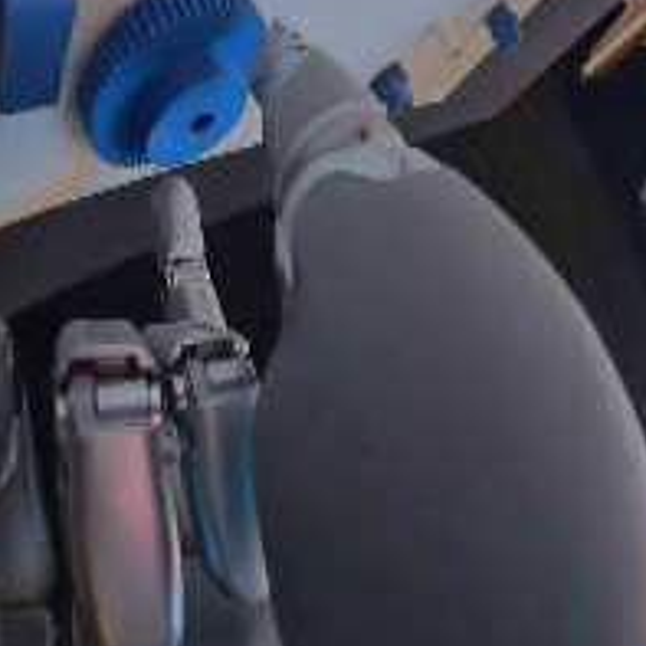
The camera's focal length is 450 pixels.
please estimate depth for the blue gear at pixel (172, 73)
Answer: Roughly 4.1 inches
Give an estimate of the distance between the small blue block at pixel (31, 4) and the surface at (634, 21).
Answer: Roughly 67.5 inches
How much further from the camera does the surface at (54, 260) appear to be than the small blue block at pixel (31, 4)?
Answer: Roughly 5.7 inches
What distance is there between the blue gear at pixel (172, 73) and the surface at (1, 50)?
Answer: Roughly 2.0 inches
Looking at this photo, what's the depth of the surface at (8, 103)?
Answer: Roughly 2.5 inches
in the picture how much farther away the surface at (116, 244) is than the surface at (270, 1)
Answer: Roughly 4.0 inches
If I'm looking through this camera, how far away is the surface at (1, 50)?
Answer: Roughly 2.2 inches
